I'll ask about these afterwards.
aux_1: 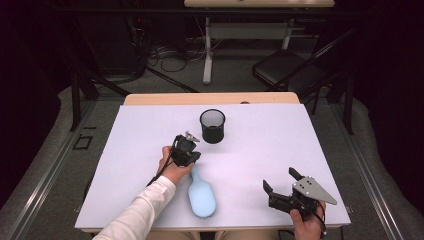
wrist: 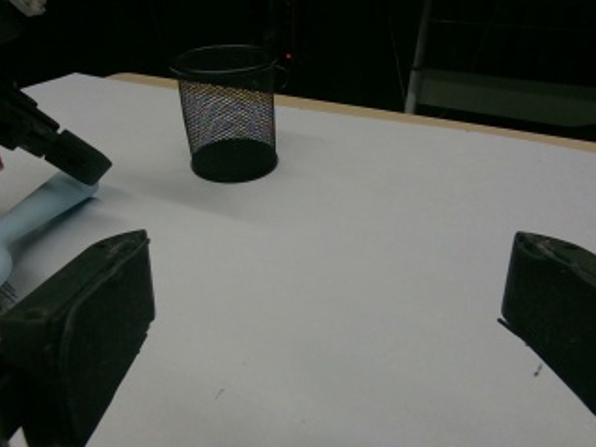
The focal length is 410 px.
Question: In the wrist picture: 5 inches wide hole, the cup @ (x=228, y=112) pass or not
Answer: Yes

